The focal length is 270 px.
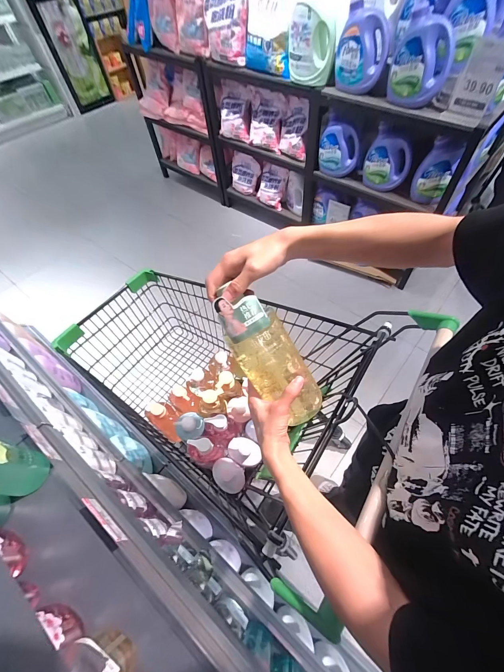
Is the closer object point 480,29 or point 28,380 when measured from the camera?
point 28,380

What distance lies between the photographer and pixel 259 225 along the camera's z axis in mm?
2358

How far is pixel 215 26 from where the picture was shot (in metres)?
1.631

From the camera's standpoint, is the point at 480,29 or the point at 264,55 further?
the point at 264,55

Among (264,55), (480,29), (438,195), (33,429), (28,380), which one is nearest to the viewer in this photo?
(33,429)

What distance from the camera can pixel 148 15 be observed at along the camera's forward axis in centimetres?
182.0

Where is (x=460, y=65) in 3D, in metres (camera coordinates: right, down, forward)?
(0.797, -0.998, 1.103)

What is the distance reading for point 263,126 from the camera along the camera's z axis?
6.009 ft

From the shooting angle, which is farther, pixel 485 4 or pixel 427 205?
pixel 427 205

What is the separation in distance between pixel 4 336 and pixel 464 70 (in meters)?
2.005

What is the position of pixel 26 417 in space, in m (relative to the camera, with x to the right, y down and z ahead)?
(-0.469, 0.181, 0.602)

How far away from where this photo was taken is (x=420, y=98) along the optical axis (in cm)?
120.3

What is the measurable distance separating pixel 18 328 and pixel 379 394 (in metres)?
1.815

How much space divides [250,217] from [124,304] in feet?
5.820

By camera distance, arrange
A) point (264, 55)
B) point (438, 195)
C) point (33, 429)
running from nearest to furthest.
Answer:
point (33, 429)
point (438, 195)
point (264, 55)

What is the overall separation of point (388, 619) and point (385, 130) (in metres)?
1.762

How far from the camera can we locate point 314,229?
38.4 cm

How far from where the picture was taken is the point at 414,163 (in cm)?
135.9

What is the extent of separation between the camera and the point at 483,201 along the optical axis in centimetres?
207.8

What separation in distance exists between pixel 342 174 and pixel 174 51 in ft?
4.163

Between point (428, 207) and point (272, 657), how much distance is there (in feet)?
6.094

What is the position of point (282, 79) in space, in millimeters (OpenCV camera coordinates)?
(177, -1310, 1598)

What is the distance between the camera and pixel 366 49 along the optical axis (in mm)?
1273
